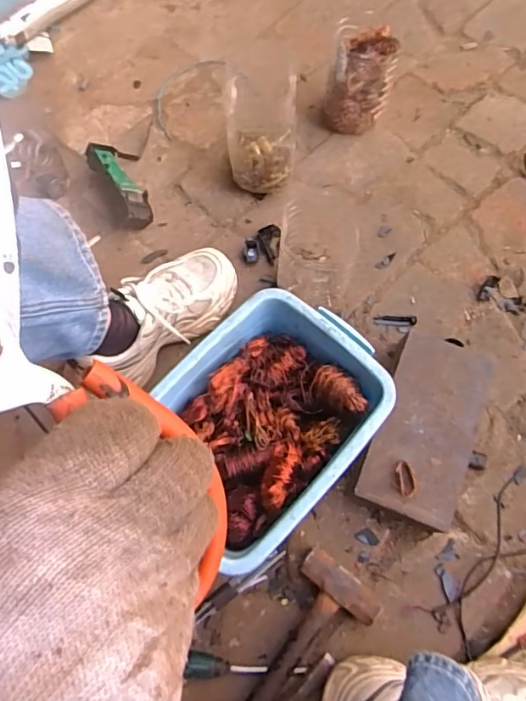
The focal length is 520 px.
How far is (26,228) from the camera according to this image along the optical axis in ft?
1.552

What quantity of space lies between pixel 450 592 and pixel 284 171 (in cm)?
58.6

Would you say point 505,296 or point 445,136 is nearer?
point 505,296

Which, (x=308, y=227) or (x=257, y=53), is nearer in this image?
(x=308, y=227)

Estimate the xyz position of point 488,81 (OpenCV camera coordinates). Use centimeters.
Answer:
(36.9, -44.1, 85.7)

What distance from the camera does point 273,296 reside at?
22.72 inches

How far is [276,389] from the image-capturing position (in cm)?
60.7

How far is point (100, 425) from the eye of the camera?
0.160 metres

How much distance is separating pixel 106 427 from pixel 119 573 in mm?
42

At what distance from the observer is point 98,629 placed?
0.458 ft

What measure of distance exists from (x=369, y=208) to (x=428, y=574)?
1.659ft

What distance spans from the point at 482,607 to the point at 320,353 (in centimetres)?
34.3

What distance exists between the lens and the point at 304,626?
57.4 centimetres

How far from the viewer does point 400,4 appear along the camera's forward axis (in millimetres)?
916

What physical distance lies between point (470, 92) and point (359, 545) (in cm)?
72.4

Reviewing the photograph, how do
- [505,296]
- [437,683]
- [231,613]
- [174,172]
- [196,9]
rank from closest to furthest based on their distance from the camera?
[437,683] → [231,613] → [505,296] → [174,172] → [196,9]

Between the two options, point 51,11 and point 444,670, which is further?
point 51,11

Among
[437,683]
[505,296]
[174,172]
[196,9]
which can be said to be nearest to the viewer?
[437,683]

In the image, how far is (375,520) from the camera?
0.642 meters

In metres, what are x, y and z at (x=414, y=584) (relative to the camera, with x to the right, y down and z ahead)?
(0.178, 0.274, 0.615)

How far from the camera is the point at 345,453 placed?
513mm

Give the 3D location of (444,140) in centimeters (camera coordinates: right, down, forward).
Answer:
(28.6, -33.1, 82.7)

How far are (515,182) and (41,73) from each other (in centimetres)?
79.8
